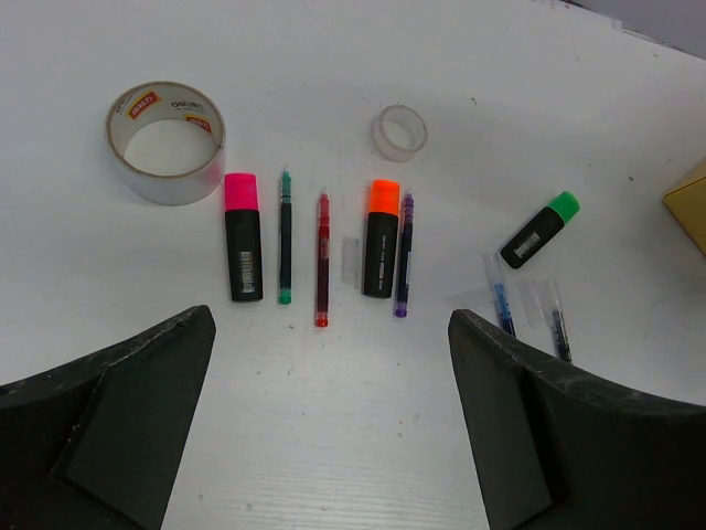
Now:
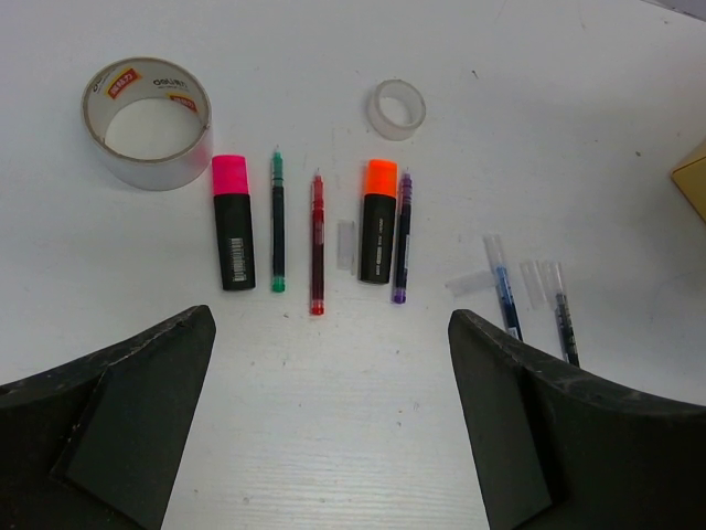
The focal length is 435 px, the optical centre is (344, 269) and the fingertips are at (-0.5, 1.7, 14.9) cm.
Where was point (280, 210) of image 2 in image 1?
[288, 226]
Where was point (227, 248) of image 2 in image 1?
[236, 261]
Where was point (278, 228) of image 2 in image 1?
[285, 242]
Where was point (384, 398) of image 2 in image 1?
[385, 408]
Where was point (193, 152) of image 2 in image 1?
[207, 170]
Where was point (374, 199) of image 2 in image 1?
[377, 217]
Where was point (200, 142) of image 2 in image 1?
[214, 161]
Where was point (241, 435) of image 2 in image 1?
[245, 443]
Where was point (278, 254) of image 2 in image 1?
[285, 267]
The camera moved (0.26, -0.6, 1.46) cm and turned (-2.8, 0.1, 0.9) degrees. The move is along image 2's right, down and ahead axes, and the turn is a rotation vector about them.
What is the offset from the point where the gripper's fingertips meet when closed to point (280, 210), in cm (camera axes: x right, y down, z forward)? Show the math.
In image 1: (288, 226)
Lens distortion: small
With the camera's turn undone = (288, 226) rotated by (2.8, -0.1, -0.9) degrees = (286, 205)
Shift in x = 286 − 280 = 6 px, too small to triangulate
Depth by eye ≈ 34.4 cm
Right of the camera = (x − centre x) × depth / focal length = (280 − 344) × 34.4 / 435 = -5.1 cm
Down from the camera = (y − centre y) × depth / focal length = (210 − 269) × 34.4 / 435 = -4.7 cm
From the fingertips = (right, down, depth) − fingertips = (-5.1, -4.7, 34.4) − (-0.5, 1.7, 14.9) = (-4.6, -6.4, 19.5) cm
Between the fingers? no
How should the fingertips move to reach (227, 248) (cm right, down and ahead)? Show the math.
In image 1: (236, 261)
Lens distortion: small
With the camera's turn undone = (236, 261) rotated by (2.8, -0.1, -0.9) degrees = (235, 241)
Shift in x = 235 − 227 = 8 px, too small to triangulate
Depth by eye ≈ 32.2 cm
Right of the camera = (x − centre x) × depth / focal length = (227 − 344) × 32.2 / 435 = -8.7 cm
Down from the camera = (y − centre y) × depth / focal length = (248 − 269) × 32.2 / 435 = -1.6 cm
From the fingertips = (right, down, depth) − fingertips = (-8.7, -1.6, 32.2) − (-0.5, 1.7, 14.9) = (-8.2, -3.3, 17.3) cm
Between the fingers? no
